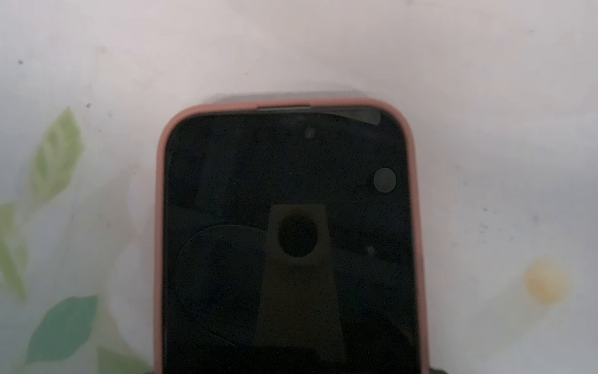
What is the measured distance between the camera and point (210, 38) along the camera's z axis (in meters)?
0.11

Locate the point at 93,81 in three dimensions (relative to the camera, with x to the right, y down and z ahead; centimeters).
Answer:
(-7.0, -3.4, 11.2)

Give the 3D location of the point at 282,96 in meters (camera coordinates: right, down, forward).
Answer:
(-0.006, -0.027, 0.108)

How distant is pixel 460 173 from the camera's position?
103 mm

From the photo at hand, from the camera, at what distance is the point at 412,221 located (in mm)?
102

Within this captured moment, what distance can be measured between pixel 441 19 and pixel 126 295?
0.429 feet

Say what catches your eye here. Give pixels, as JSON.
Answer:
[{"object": "pink phone", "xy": [290, 232]}]

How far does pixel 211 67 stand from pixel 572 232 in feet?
0.40

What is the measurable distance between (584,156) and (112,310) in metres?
0.15

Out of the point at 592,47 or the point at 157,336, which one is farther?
the point at 592,47

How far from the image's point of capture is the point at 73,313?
0.335 feet

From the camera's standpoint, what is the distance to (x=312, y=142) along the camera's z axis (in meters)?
0.11

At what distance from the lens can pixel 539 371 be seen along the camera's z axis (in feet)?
0.31

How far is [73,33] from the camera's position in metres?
0.11

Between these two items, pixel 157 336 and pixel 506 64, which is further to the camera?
pixel 506 64

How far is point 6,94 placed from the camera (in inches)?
4.42
